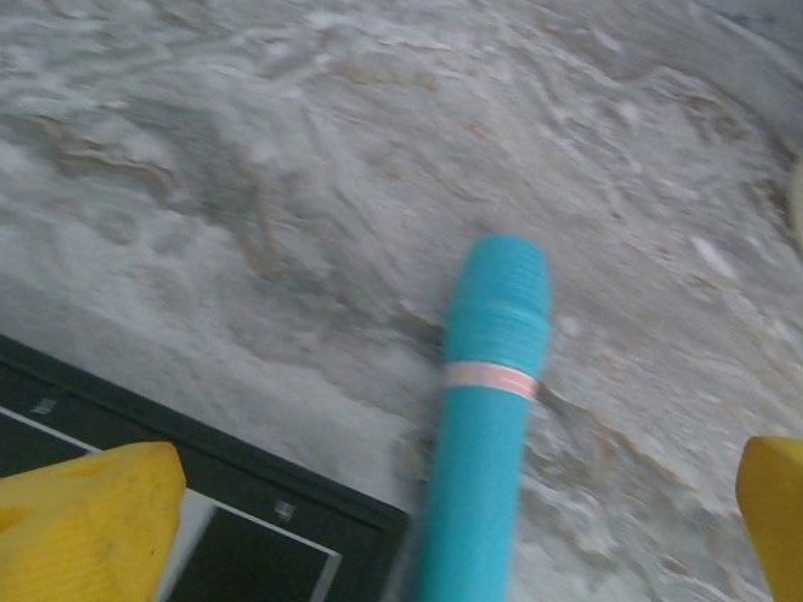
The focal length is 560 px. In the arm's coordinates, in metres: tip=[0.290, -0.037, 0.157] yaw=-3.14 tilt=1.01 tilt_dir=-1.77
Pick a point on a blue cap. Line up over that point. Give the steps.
Blue cap: at (496, 322)
Where the gripper would land: (362, 526)
Offset right in the image: about 0.047 m
Offset up in the image: about 0.075 m
Image right, in the arm's axes = (cos(yaw), sin(yaw)) = (cos(-3.14), sin(-3.14)) = (-1.000, -0.002)
Image up, in the arm's axes = (-sin(yaw), cos(yaw)) = (0.002, -1.000)
Move = offset right * image right + offset up * image up = 0.047 * (-1.000, -0.002) + 0.075 * (0.002, -1.000) = (-0.047, -0.075) m
Goal = tip + move = (0.290, -0.037) + (-0.047, -0.075) = (0.243, -0.112) m
Length of the move = sqrt((-0.047)^2 + (-0.075)^2) = 0.089 m
Already lined up (within 0.02 m)? 0.089 >= 0.02, so no
